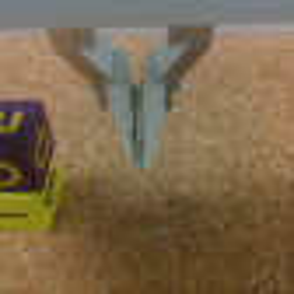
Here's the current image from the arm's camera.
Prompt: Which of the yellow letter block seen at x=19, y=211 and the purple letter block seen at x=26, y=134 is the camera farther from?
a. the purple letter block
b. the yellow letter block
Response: b

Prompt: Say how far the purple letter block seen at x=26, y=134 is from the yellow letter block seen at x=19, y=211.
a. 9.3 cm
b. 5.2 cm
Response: b

